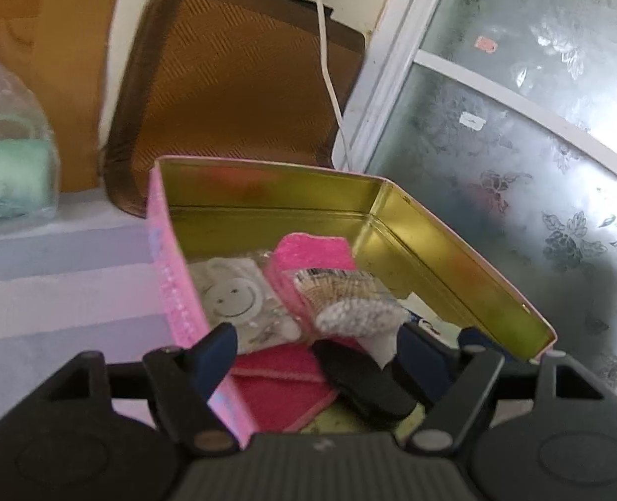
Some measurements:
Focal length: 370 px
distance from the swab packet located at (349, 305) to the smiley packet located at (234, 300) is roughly 3 inches
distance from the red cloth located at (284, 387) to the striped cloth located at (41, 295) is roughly 8 inches
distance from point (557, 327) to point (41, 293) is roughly 22 inches
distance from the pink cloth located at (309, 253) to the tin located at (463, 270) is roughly 7 inches
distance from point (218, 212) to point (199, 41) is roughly 8 inches
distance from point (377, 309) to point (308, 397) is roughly 3 inches
